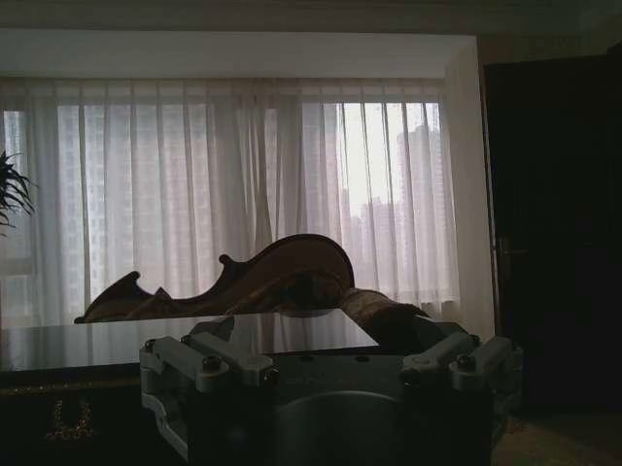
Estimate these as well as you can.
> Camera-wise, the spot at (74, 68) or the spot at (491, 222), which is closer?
The spot at (491, 222).
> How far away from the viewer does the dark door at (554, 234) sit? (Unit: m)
Approximately 2.06 m.
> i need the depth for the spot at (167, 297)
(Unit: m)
Approximately 2.02 m.
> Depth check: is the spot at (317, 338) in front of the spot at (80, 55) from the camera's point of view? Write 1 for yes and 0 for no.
1
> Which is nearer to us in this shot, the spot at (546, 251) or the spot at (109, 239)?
The spot at (546, 251).
